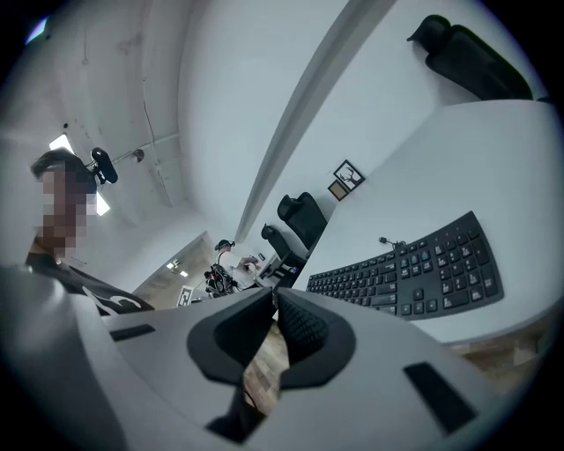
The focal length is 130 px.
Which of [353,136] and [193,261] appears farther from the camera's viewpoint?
[193,261]

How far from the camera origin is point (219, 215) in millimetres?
2216

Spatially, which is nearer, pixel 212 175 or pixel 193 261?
pixel 212 175

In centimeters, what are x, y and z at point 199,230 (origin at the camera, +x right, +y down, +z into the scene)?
(-171.6, 11.0, 261.7)

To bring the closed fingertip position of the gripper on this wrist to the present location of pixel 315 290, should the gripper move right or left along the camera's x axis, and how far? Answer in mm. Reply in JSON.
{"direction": "right", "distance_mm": 110}

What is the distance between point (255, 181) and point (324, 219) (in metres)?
0.77

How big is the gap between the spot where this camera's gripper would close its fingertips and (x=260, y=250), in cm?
249.5

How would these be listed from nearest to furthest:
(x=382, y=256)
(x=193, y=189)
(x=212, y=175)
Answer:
(x=382, y=256) → (x=212, y=175) → (x=193, y=189)

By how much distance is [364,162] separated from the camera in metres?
0.79

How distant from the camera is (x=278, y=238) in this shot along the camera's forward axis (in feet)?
5.51

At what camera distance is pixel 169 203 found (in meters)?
2.38

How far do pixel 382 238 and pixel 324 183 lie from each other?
871 millimetres

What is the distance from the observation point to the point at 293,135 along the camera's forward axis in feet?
3.11

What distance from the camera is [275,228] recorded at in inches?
71.49

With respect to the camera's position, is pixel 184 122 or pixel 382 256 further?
pixel 184 122

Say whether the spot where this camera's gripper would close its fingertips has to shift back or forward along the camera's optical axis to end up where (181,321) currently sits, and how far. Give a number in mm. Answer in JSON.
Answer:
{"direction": "back", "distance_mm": 54}

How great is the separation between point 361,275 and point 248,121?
1234 millimetres

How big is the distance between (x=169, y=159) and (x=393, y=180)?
270.2 centimetres

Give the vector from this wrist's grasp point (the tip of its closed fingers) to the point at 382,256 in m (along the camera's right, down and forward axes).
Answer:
(0.204, 0.008, 0.110)

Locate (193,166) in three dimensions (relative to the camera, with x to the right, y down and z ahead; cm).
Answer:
(-132.8, -91.4, 175.3)

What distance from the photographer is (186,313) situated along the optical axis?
0.200 ft

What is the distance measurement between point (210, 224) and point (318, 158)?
2.64m

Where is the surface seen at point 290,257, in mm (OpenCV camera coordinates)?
(118, 357, 1437)

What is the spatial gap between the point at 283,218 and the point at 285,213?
0.07 meters

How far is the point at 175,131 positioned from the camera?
1401 mm

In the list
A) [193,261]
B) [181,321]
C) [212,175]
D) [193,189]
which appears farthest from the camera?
[193,261]

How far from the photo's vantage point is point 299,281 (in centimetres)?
57.8
